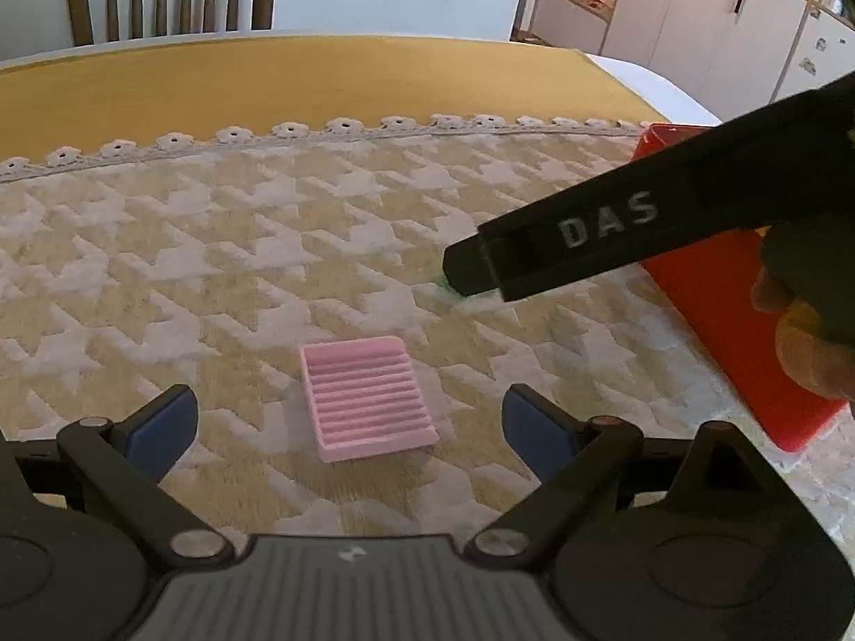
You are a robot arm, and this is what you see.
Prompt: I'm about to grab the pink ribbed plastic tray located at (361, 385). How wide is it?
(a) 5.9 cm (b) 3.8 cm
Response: b

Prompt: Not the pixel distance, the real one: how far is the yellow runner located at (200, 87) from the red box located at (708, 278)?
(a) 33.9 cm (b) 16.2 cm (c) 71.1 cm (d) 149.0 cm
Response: a

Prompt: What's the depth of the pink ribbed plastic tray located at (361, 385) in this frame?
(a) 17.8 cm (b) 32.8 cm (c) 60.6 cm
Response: a

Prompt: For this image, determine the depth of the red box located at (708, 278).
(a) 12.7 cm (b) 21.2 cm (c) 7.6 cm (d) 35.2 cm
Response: b

